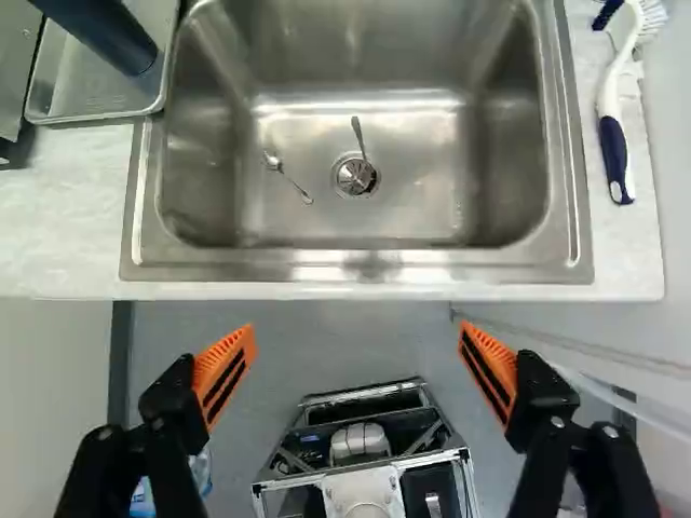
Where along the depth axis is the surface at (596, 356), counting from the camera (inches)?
It's roughly 16.1 in from the lens.

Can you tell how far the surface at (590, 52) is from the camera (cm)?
35.5 cm.

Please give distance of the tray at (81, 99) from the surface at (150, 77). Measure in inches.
Roughly 4.7 in.

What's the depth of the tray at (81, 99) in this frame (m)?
Roughly 0.375 m.

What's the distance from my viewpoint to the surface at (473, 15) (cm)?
Around 39.5 cm.

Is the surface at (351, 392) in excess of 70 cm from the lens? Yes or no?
yes

